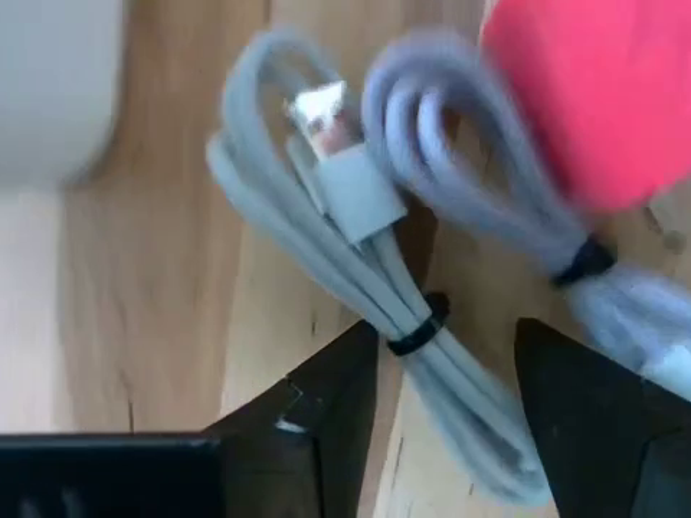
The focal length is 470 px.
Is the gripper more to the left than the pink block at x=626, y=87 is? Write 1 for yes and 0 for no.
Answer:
1
